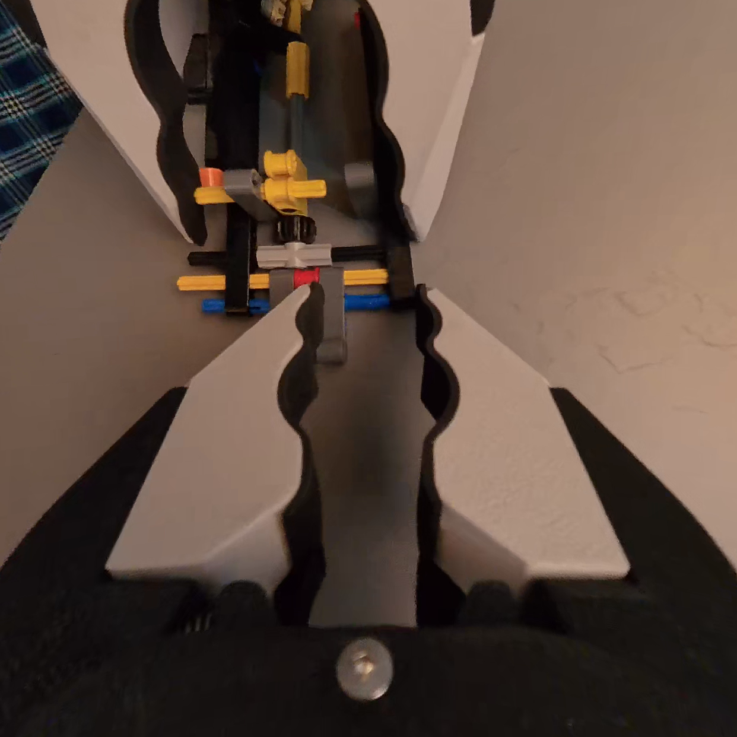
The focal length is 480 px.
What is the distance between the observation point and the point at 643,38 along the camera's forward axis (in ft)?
0.483

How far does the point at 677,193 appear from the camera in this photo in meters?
0.146

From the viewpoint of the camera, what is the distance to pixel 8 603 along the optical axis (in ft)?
0.200

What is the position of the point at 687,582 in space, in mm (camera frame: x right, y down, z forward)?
(41, 27, 63)

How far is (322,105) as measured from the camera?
0.525 ft

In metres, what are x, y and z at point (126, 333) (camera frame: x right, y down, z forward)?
(-0.085, -0.014, 0.169)

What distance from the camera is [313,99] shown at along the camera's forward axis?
0.526 feet

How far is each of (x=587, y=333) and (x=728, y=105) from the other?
8.4 centimetres

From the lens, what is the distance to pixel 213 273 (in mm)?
165

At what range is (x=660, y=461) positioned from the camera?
14.7cm

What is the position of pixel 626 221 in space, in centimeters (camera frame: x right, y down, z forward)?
(8.2, -4.8, 14.8)

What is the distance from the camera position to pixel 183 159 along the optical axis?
0.433 ft

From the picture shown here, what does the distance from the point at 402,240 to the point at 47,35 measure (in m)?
0.101

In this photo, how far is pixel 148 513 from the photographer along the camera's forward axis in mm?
71

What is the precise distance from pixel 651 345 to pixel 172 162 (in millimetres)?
151
